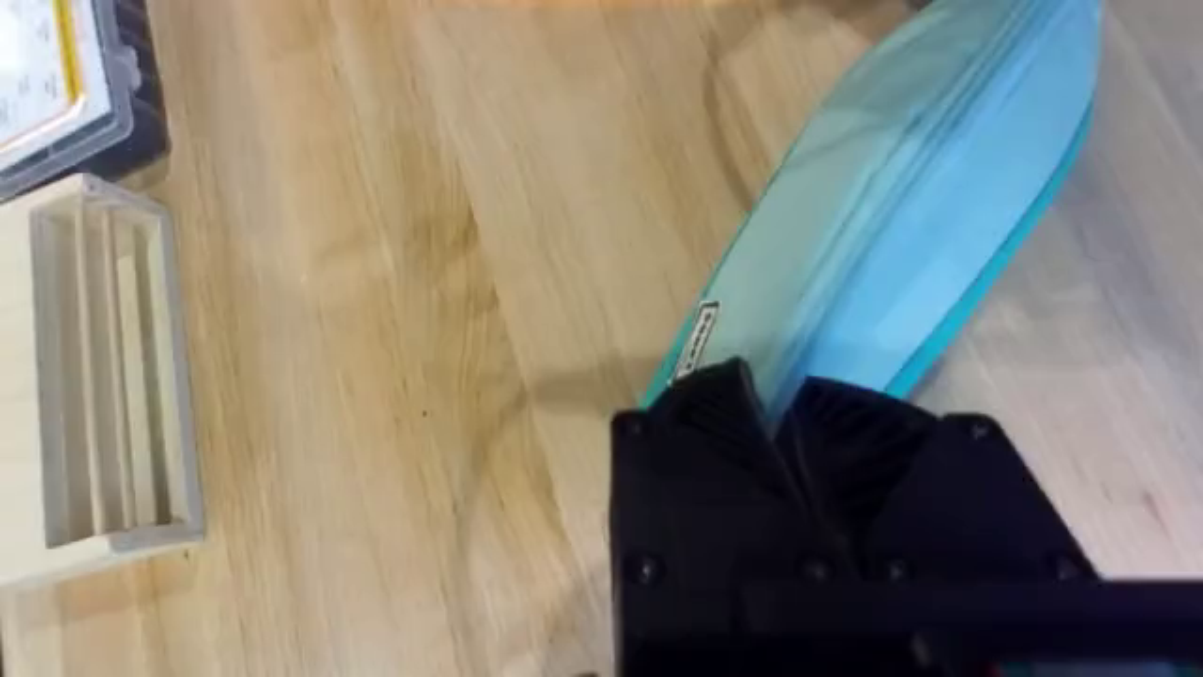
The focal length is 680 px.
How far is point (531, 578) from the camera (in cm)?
29.3
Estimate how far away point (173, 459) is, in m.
0.336
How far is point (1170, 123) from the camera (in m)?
0.271
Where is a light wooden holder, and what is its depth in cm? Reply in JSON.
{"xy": [98, 450], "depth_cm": 31.6}
